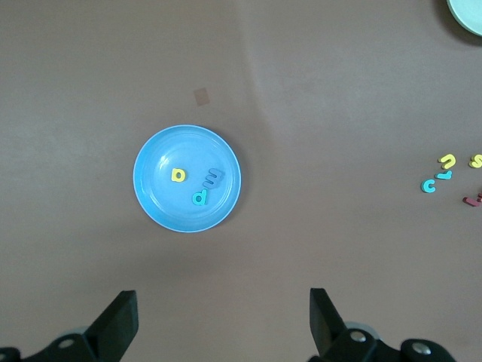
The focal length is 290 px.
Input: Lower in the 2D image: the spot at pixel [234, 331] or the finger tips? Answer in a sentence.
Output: In the 2D image, the spot at pixel [234, 331] appears lower than the finger tips.
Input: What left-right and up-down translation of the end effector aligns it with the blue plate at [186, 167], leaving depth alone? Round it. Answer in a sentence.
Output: 0.10 meters to the left and 0.06 meters up should do it.
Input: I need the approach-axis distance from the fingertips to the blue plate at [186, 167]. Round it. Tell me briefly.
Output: The blue plate at [186, 167]: 0.39 meters.
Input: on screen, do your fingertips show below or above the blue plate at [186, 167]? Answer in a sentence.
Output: In the picture, the fingertips are below the blue plate at [186, 167].
